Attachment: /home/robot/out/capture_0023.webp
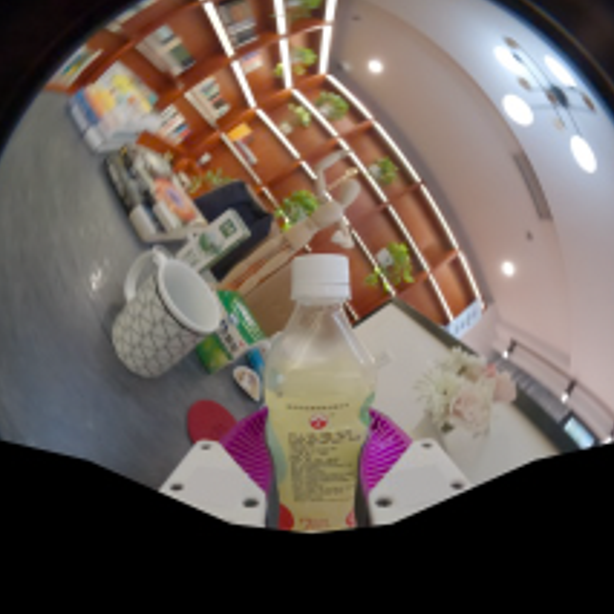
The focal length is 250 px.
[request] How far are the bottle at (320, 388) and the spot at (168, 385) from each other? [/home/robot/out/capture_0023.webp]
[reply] Approximately 21.1 centimeters
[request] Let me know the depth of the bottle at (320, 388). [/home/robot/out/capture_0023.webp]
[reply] Approximately 10.3 centimeters
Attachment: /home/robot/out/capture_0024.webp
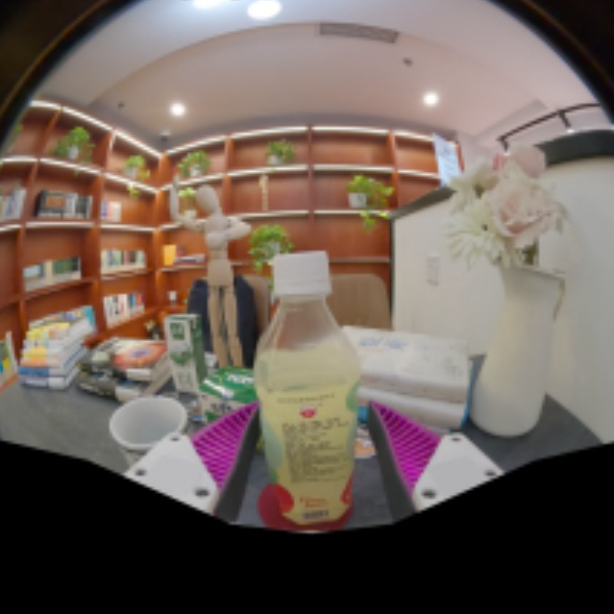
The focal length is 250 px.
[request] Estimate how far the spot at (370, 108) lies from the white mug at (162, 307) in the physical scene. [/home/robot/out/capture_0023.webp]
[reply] Approximately 276.3 centimeters
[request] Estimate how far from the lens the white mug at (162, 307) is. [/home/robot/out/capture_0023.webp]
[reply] Approximately 17.5 centimeters
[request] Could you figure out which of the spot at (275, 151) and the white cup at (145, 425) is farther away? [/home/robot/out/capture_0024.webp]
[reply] The spot at (275, 151)
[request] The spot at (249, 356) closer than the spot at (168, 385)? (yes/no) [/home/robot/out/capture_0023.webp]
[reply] No
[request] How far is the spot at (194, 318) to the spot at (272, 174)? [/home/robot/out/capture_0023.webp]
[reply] Approximately 240.6 centimeters
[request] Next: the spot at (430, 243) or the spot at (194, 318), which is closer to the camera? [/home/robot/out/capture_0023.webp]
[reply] The spot at (194, 318)
